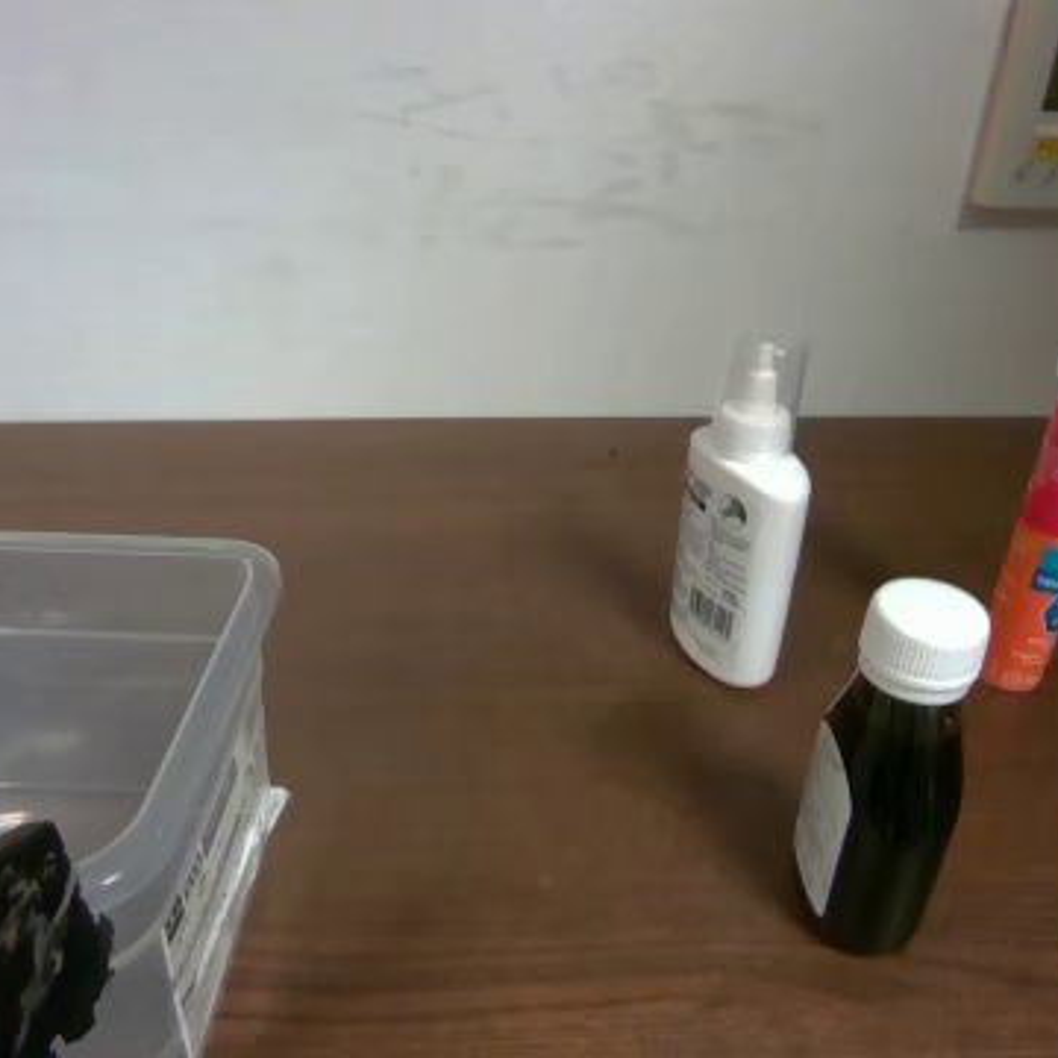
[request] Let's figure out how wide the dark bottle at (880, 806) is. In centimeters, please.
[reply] 4 centimeters
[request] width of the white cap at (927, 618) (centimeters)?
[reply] 3 centimeters
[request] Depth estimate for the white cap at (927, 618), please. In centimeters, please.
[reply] 24 centimeters
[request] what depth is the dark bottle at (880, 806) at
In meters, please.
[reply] 0.26 meters
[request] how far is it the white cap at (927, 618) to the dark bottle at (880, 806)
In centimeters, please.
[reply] 6 centimeters
